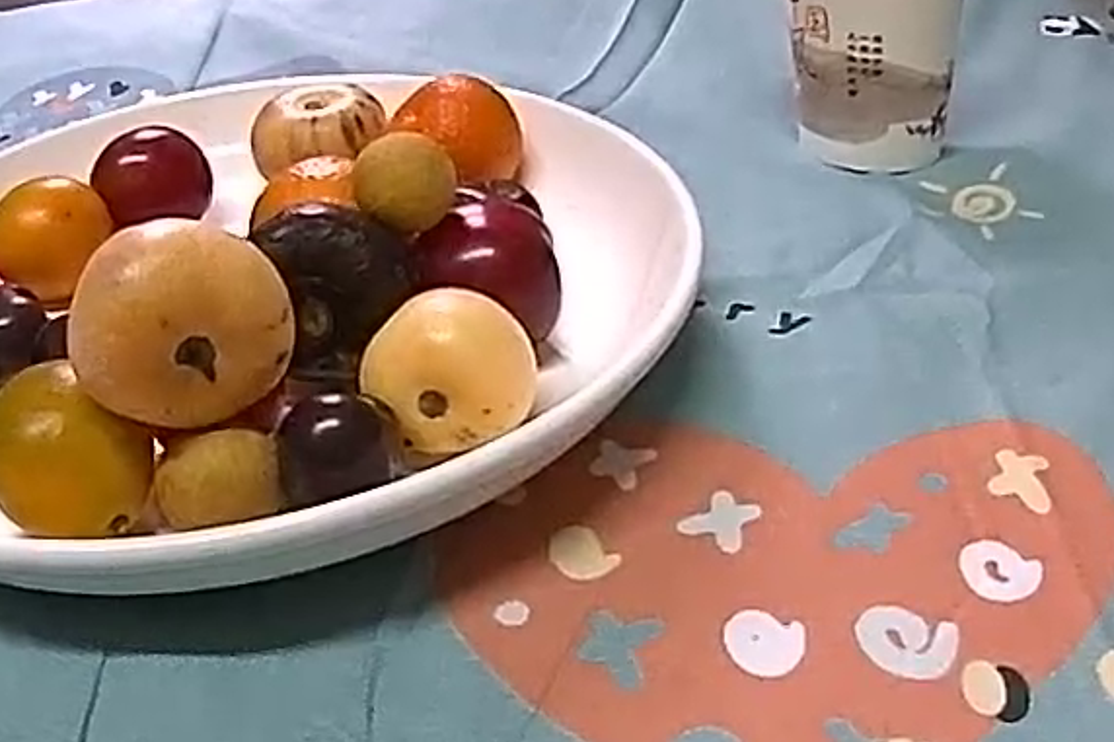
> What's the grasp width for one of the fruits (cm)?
4.6
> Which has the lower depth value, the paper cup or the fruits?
fruits
